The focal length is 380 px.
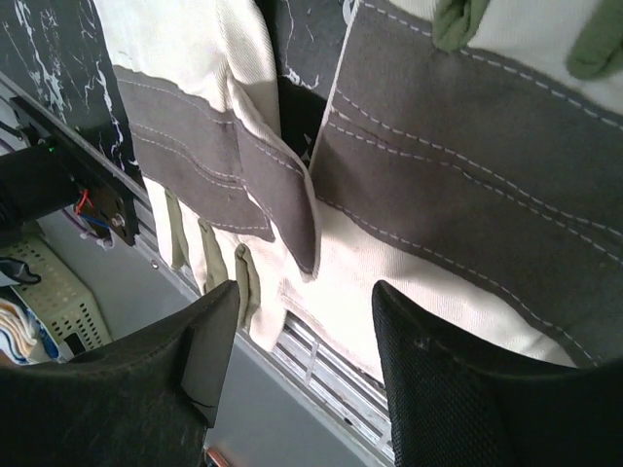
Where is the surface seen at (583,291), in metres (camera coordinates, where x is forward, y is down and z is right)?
(0.118, 0.017, 0.084)

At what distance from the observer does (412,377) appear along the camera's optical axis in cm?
9.1

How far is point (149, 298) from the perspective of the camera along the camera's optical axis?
1.445 ft

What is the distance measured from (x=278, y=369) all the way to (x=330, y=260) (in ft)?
0.527

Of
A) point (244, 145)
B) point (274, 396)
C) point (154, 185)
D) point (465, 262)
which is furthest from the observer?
point (274, 396)

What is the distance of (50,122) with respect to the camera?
0.367 m

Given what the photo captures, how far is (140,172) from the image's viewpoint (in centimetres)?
27.2

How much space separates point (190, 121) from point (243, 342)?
19.3cm

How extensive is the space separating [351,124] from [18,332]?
0.711 meters

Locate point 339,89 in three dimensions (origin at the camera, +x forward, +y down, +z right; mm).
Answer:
(135, -52, 10)

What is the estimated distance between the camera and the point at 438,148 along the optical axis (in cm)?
12.4

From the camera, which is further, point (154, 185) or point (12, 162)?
point (12, 162)

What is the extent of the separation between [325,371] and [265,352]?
0.065 metres

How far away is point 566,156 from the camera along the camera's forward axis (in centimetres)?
10.2

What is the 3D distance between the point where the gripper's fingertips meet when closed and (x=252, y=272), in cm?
10.2

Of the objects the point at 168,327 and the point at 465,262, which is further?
the point at 465,262

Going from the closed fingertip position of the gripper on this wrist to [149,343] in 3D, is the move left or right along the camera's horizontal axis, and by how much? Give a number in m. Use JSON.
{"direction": "left", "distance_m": 0.033}

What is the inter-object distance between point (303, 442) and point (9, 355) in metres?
0.576

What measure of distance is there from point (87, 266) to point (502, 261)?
60.1cm

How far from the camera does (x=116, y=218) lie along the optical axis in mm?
347

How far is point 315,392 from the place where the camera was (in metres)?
0.285

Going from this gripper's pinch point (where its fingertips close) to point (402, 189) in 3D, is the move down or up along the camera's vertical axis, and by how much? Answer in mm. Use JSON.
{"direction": "up", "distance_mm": 37}

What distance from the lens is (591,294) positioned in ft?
0.382

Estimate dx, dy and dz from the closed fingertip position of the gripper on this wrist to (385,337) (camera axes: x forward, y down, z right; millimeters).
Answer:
(-27, 12, 26)

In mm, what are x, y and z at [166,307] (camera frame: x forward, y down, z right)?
(415, 77, -158)

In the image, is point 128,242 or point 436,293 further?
point 128,242

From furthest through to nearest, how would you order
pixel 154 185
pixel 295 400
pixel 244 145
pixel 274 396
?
pixel 274 396 > pixel 295 400 > pixel 154 185 > pixel 244 145
